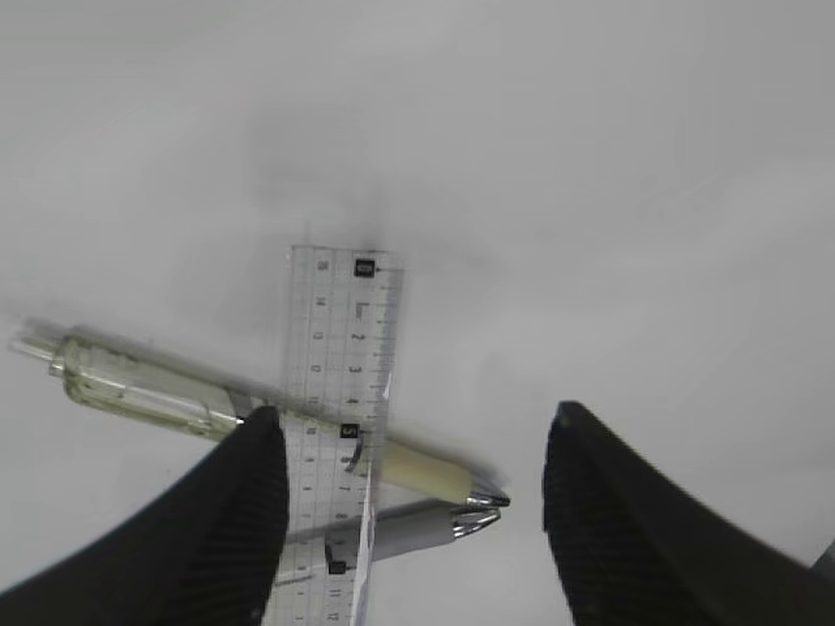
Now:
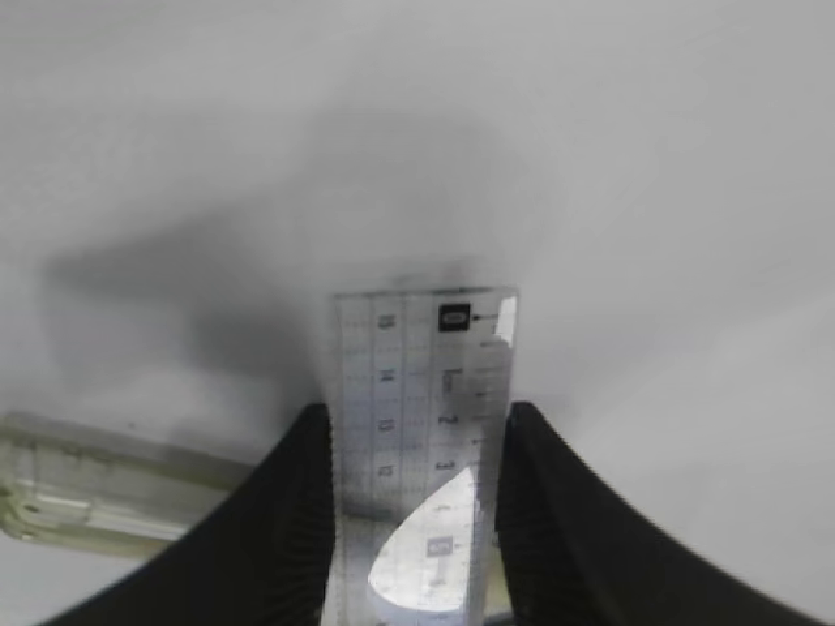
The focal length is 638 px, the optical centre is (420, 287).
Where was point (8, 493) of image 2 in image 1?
[73, 375]
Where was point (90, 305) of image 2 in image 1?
[131, 254]
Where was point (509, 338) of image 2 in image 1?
[398, 286]
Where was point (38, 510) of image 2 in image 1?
[91, 387]
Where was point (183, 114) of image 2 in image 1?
[190, 138]
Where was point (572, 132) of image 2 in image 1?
[423, 151]
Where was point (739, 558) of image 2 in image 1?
hidden
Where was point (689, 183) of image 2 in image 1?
[503, 184]
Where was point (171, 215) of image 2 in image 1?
[181, 198]
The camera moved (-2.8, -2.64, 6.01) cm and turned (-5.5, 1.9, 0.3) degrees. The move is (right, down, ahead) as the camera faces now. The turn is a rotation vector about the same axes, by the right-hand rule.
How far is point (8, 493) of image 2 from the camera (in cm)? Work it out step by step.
In image 1: (73, 375)
Lens distortion: small
With the camera's turn undone = (73, 375) rotated by (5.5, -1.9, -0.3) degrees = (49, 316)
Disparity in y = 316 − 493 = -177 px
Pixels from centre = 316 − 287 = 29 px
Depth = (focal length × move down − pixels from centre × move ahead) ÷ disparity = (638 × (-2.64) − 29 × 6.01) ÷ (-177) = (-1684.32 − 174.29) ÷ (-177) = -1858.61 ÷ (-177) = 10.5 cm
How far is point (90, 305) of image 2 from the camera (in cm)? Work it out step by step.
In image 1: (131, 254)
Lens distortion: small
With the camera's turn undone = (131, 254) rotated by (5.5, -1.9, -0.3) degrees = (102, 193)
Disparity in y = 193 − 305 = -112 px
Pixels from centre = 193 − 287 = -94 px
Depth = (focal length × move down − pixels from centre × move ahead) ÷ disparity = (638 × (-2.64) − (-94) × 6.01) ÷ (-112) = (-1684.32 − (-564.94)) ÷ (-112) = -1119.38 ÷ (-112) = 10.0 cm
